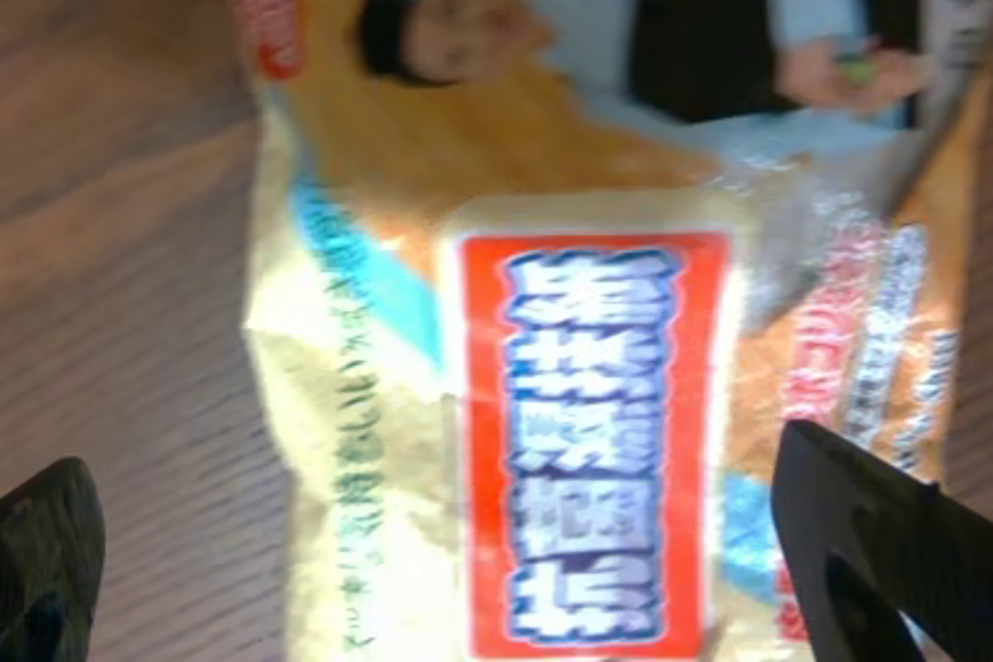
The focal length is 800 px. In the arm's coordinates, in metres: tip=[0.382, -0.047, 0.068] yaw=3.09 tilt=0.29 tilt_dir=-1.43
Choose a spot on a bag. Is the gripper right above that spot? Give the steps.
Bag: pixel (619, 13)
Where the gripper would land: (426, 387)
Error right in the picture ≈ 0.028 m
Error up in the picture ≈ 0.061 m
Picture right, in the arm's axes = (cos(yaw), sin(yaw)) = (cos(3.09), sin(3.09)) = (-0.999, 0.052)
Picture up, in the arm's axes = (-sin(yaw), cos(yaw)) = (-0.052, -0.999)
Move = error right × picture right + error up × picture up = 0.028 × (-0.999, 0.052) + 0.061 × (-0.052, -0.999) = (-0.031, -0.059) m
Target = tip + move = (0.382, -0.047) + (-0.031, -0.059) = (0.351, -0.106) m
Length of the move = √((-0.031)² + (-0.059)²) = 0.067 m
Lined up (within 0.02 m)? 0.067 ≥ 0.02, so no
